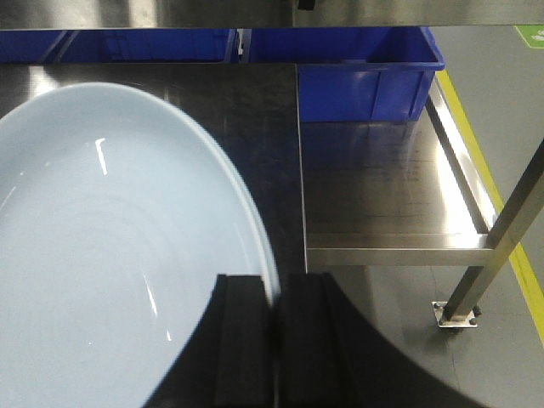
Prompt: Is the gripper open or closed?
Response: The gripper looks closed, with its dark fingers together at the edge of the white object.

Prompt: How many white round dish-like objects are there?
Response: There is one white round dish-like object.

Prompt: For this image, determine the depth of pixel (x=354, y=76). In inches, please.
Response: 41.5

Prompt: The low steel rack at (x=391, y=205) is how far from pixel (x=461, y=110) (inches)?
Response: 44.0

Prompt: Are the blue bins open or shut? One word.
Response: Open

